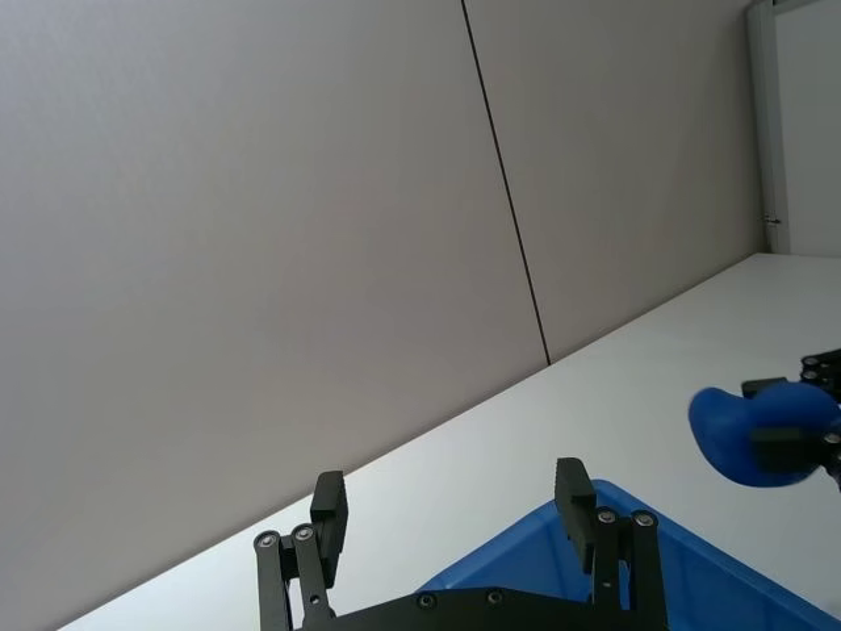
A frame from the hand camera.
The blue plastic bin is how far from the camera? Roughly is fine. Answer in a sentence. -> That's 27 cm.
